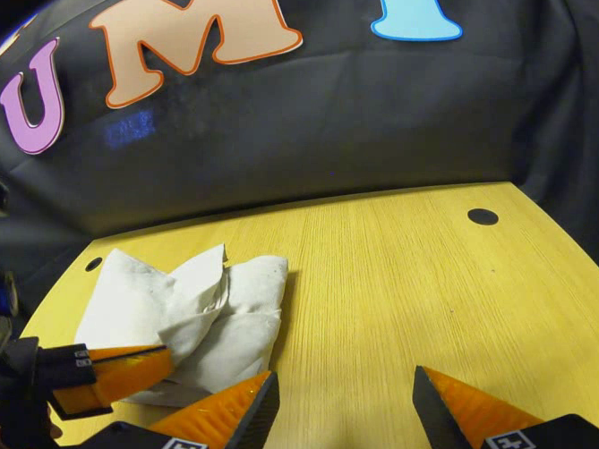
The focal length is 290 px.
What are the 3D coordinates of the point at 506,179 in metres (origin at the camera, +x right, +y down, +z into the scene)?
(0.430, -0.125, 0.489)

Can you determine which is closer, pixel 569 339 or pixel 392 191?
pixel 569 339

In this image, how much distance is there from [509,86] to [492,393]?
21.84 inches

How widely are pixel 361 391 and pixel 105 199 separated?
2.358ft

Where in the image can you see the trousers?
(197, 311)

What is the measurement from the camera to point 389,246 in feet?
1.336

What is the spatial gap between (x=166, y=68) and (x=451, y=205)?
593 millimetres

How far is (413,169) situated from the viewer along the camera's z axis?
513mm

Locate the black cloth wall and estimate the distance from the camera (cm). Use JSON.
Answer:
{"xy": [348, 124], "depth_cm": 47.1}

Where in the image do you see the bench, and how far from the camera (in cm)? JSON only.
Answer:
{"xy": [447, 302], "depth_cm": 28.2}

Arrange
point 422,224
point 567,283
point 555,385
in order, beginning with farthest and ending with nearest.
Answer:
1. point 422,224
2. point 567,283
3. point 555,385

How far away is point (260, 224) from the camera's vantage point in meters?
0.564

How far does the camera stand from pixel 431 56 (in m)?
0.371

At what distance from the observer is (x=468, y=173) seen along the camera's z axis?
49.8 cm

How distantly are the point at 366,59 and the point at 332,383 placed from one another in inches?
20.37

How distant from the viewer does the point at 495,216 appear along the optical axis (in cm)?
39.8

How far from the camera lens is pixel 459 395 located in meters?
0.091

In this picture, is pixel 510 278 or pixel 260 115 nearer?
pixel 510 278

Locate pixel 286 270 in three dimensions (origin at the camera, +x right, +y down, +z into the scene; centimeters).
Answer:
(-1.8, 7.0, 38.1)

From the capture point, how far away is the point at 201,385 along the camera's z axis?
225 mm
